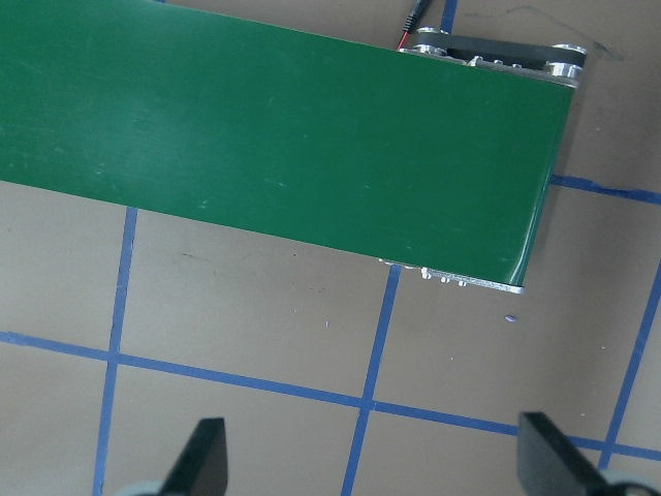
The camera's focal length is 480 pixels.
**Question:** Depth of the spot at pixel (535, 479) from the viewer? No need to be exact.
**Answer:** 0.13 metres

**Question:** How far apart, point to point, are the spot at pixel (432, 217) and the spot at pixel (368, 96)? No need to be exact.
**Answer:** 0.10 metres

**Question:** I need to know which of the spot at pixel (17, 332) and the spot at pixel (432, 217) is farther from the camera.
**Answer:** the spot at pixel (17, 332)

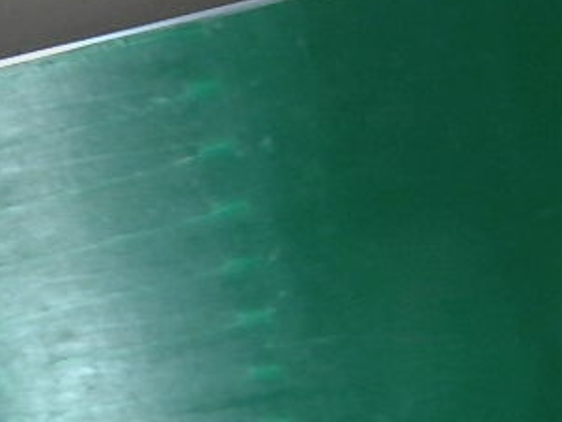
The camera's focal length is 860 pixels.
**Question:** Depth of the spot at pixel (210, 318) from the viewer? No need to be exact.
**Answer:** 0.22 metres

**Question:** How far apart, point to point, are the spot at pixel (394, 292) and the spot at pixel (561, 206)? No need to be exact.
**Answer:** 0.04 metres

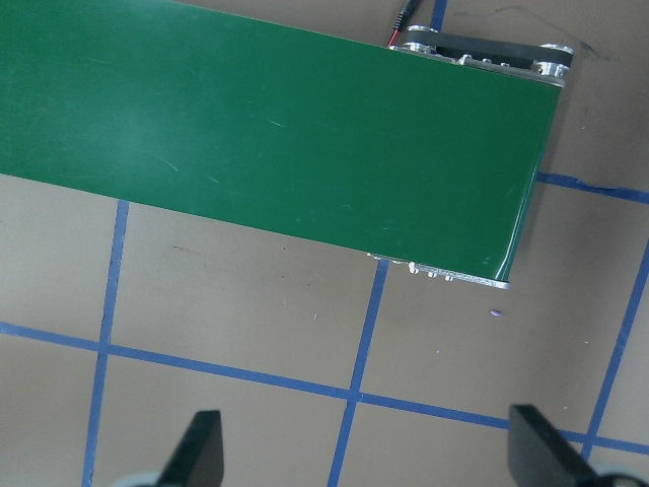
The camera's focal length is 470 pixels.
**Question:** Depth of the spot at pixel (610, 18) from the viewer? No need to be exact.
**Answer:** 0.40 metres

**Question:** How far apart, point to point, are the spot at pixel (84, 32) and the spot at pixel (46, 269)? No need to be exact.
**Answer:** 0.22 metres

